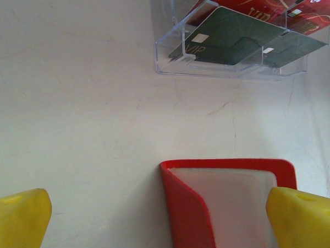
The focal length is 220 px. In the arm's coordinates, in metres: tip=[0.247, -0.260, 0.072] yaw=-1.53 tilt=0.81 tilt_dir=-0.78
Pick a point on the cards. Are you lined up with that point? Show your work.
Cards: at (228, 36)
Spot straight below the gripper: (104, 178)
Offset right in the picture ≈ 0.080 m
Offset up in the picture ≈ 0.100 m
Picture right, in the arm's axes = (cos(yaw), sin(yaw)) = (cos(-1.53), sin(-1.53)) = (0.041, -0.999)
Picture up, in the arm's axes = (-sin(yaw), cos(yaw)) = (0.999, 0.041)
Move = offset right · picture right + offset up · picture up = 0.080 · (0.041, -0.999) + 0.100 · (0.999, 0.041) = (0.103, -0.076) m
Target = tip + move = (0.247, -0.260) + (0.103, -0.076) = (0.350, -0.336) m
Distance to move = √(0.103² + (-0.076)²) = 0.128 m
Lined up (within 0.02 m)? 0.128 ≥ 0.02, so no
